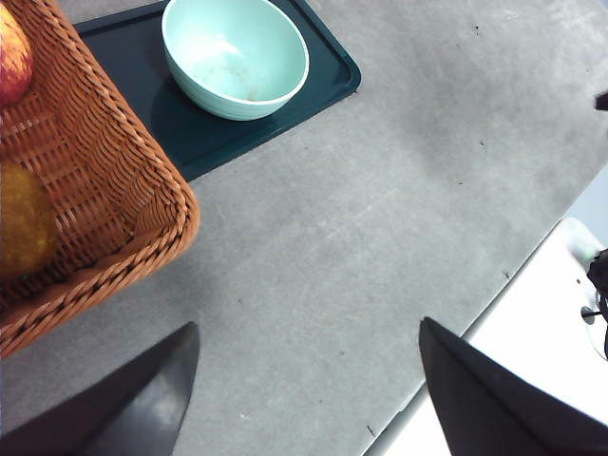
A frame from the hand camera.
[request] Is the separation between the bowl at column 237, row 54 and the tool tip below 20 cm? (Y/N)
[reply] N
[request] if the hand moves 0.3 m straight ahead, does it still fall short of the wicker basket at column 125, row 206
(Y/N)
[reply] N
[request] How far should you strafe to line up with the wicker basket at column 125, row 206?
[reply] left by 0.134 m
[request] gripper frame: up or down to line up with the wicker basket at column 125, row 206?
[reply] down
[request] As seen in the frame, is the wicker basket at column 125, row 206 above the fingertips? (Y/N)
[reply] Y
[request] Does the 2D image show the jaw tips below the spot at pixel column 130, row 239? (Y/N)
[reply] Y
